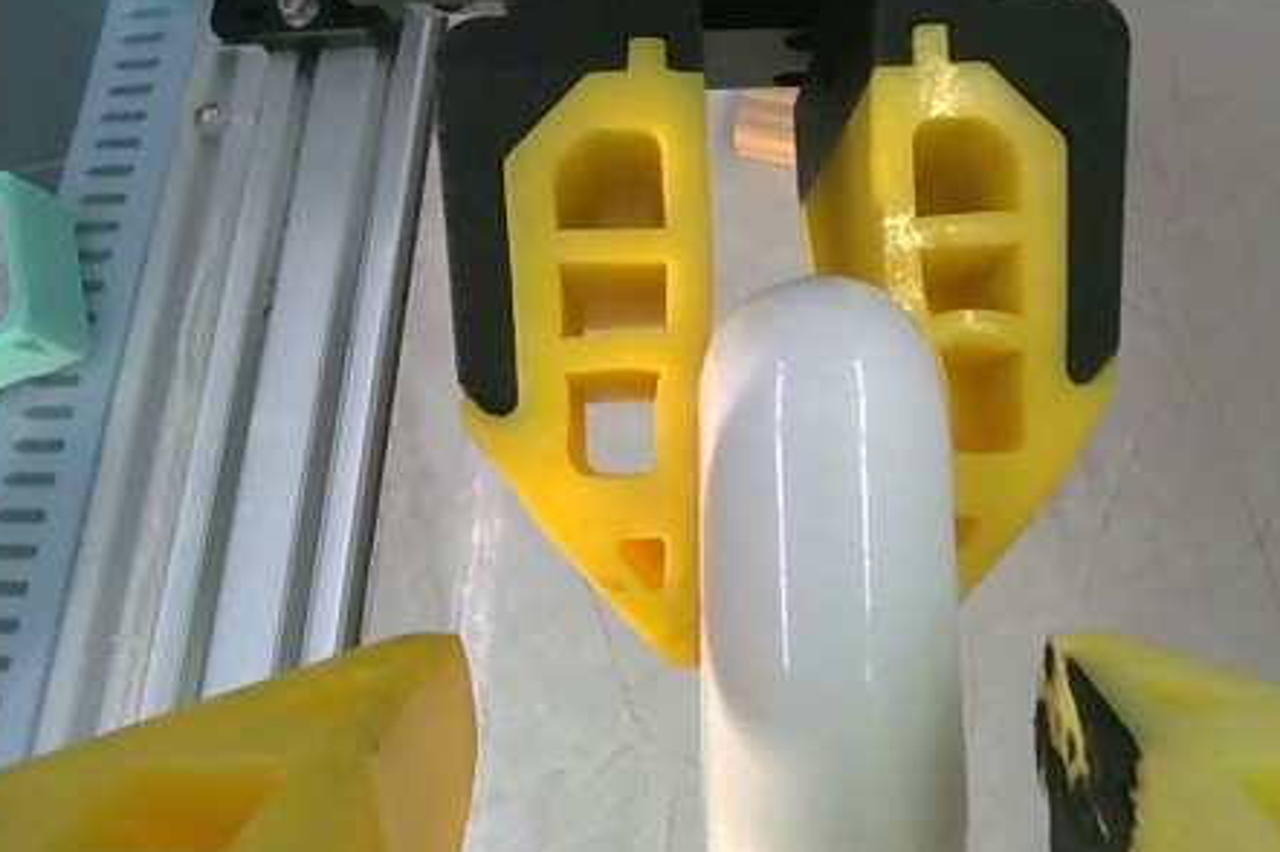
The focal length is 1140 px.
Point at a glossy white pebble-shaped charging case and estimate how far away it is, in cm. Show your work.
Location: (823, 583)
Endpoints: (703, 618), (961, 616)
Size in pixels = √((961 − 703)² + (618 − 616)²) = 258 px
True size ≈ 2.2 cm
Depth = focal length × true size / size in pixels = 1140 × 2.2 / 258 = 9.7 cm
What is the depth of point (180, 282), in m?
0.379
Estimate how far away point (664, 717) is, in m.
0.312
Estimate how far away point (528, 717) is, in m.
0.316
